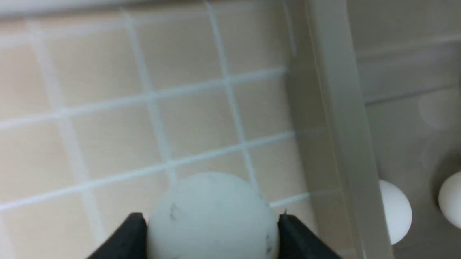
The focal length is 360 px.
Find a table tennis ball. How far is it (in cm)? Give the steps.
Pixel: (213, 236)
Endpoints: (148, 231), (277, 231)
Span in the image = 277 - 148 = 129 px
Real span ≈ 3.8 cm
Distance = focal length × real span / span in the image = 360 × 3.8 / 129 = 10.6 cm
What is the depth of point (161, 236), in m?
0.10
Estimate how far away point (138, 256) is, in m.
0.10
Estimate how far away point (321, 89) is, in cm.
13.6
